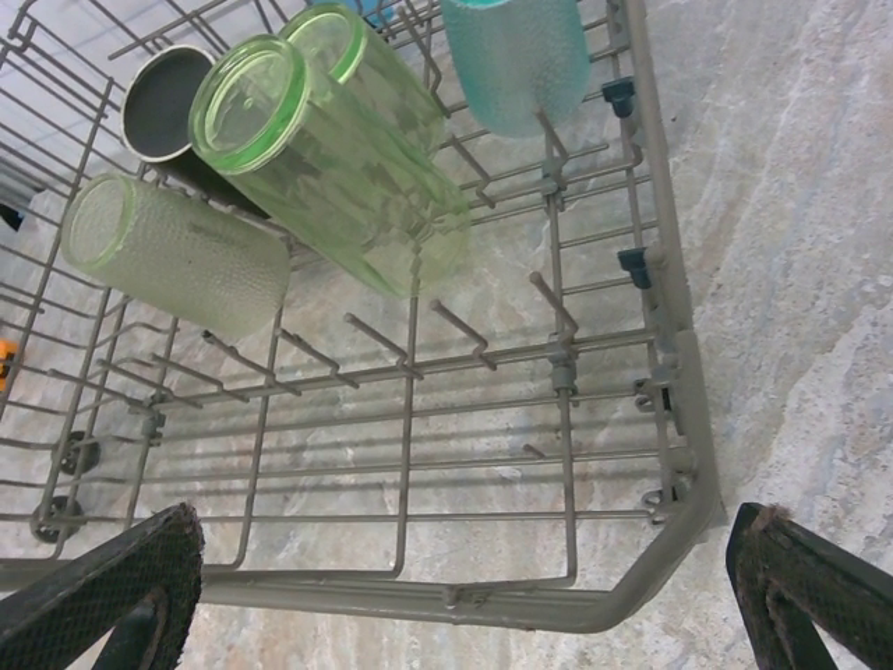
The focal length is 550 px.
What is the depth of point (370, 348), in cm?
37.6
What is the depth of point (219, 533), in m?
0.37
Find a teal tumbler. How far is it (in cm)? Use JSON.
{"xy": [516, 56], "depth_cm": 26.9}
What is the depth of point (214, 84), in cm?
23.8
